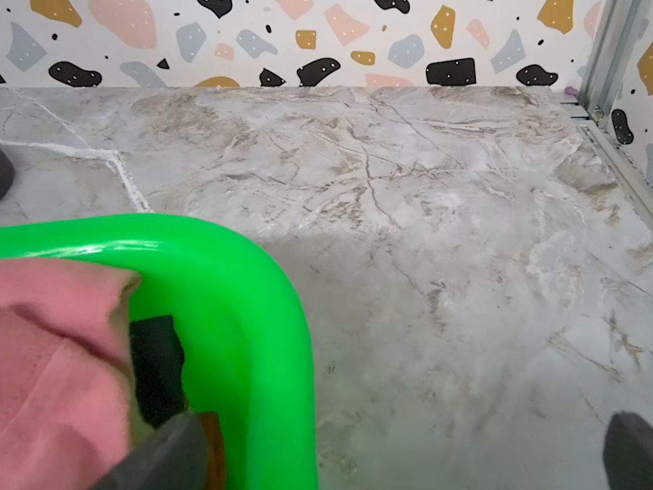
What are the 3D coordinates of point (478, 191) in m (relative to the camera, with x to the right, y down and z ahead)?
(0.119, -0.039, 0.309)

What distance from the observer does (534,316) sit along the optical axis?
23.3 cm

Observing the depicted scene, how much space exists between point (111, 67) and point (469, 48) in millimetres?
379

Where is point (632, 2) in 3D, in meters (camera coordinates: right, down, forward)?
(0.306, -0.225, 0.350)

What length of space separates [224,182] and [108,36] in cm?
23.5

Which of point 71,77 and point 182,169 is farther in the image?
point 71,77

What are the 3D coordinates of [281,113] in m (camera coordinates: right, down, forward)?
(-0.039, -0.117, 0.405)

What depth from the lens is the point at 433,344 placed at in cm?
23.1

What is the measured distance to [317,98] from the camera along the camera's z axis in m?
0.425

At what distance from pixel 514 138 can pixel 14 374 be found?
35.5cm

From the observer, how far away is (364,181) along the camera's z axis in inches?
12.92

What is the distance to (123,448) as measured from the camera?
145 mm

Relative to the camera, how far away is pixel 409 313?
0.805 ft

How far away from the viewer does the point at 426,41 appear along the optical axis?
0.420 meters

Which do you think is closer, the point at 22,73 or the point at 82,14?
the point at 82,14

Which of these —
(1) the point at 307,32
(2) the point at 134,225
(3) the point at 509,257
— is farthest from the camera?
(1) the point at 307,32

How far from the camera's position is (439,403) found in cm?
20.9

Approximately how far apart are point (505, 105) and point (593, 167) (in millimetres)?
115

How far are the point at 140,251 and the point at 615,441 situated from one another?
0.167 metres

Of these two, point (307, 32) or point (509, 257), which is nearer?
point (509, 257)

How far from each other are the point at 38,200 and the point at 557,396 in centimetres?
36.0

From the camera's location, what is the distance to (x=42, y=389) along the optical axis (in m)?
0.155

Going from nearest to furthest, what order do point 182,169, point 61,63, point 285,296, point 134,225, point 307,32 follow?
point 285,296 < point 134,225 < point 182,169 < point 307,32 < point 61,63
